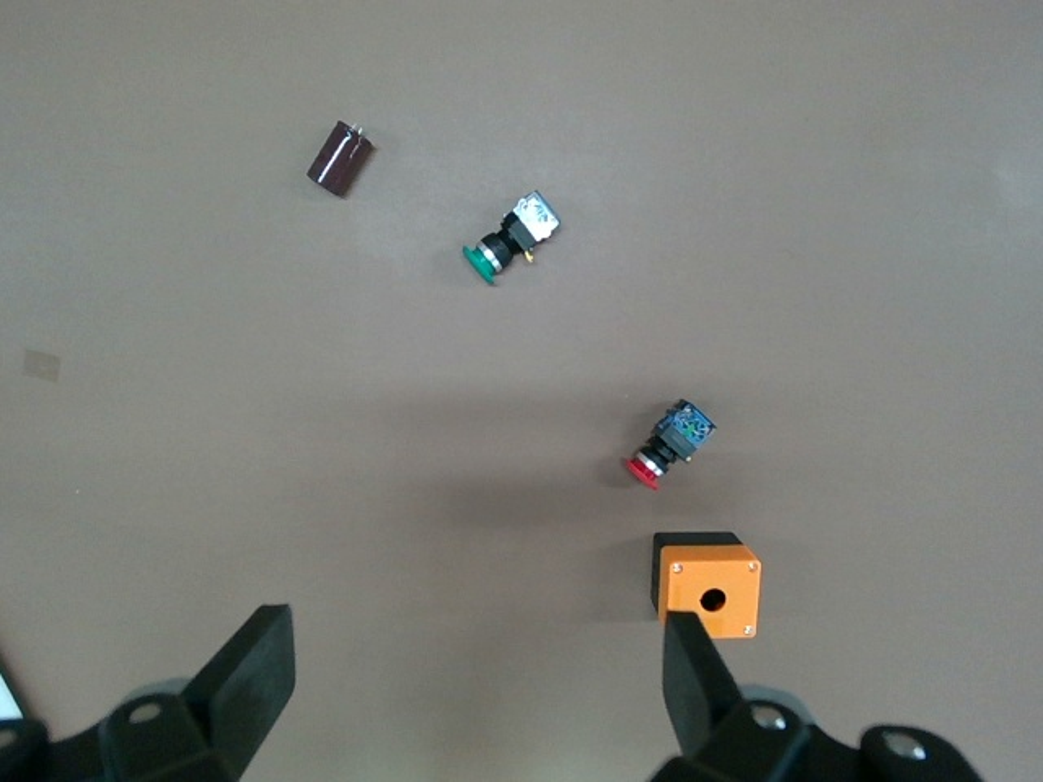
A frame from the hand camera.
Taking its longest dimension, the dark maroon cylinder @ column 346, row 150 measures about 2.1in.
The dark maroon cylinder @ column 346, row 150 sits 19.5in from the camera.
